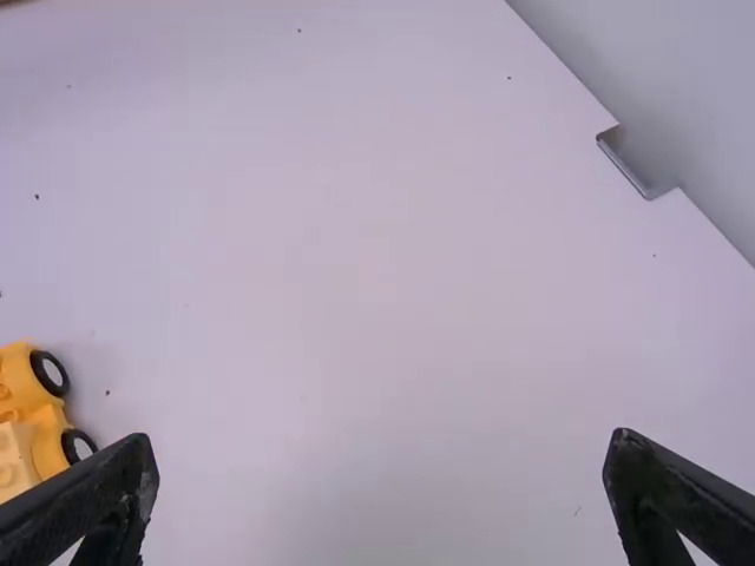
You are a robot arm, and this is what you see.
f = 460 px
(1) Left or right: which way must the jaws travel to line up with the car at 38,407? Tell me briefly.
Solution: Going by the photo, left.
(2) What forward advance puts the fingertips level with the car at 38,407? Answer in a sentence.
Solution: That'd be 10.9 centimeters.
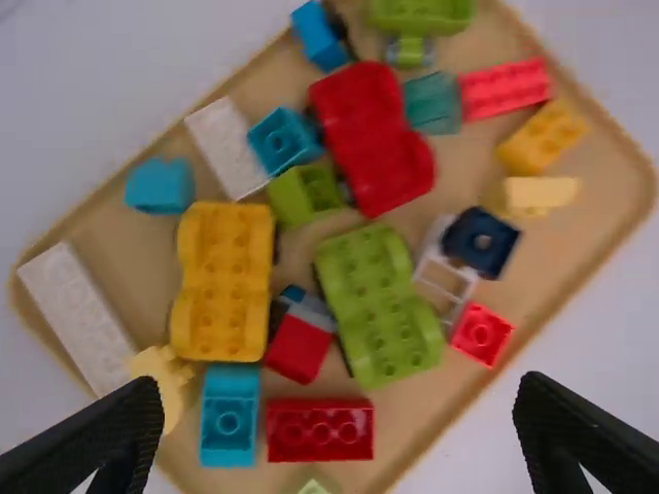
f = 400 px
(3) Left or right: which way must the jaws travel to line up with the toy blocks? Tell me briefly.
Solution: Going by the photo, left.
(4) What forward advance puts the fingertips level with the toy blocks? Answer in a sentence.
Solution: That'd be 10.2 centimeters.
